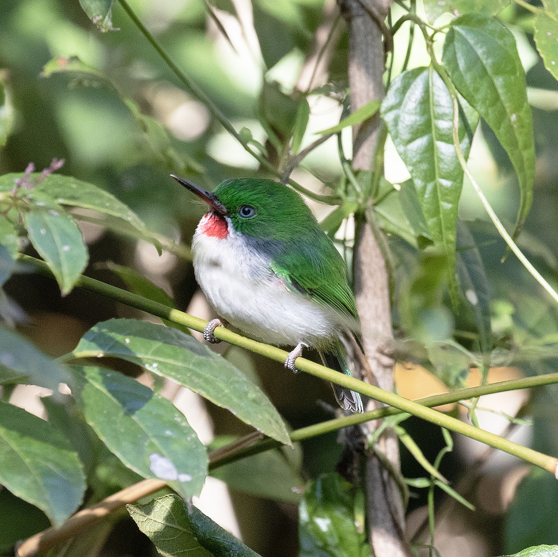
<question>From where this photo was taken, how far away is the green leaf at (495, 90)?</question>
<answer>11.0 in.</answer>
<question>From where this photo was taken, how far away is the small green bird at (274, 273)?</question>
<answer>13.4 in.</answer>
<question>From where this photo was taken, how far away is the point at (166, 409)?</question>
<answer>9.2 in.</answer>
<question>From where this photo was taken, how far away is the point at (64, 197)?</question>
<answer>9.5 in.</answer>
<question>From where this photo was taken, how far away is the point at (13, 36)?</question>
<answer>17.4 in.</answer>
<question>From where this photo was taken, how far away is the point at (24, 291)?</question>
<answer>17.5 in.</answer>
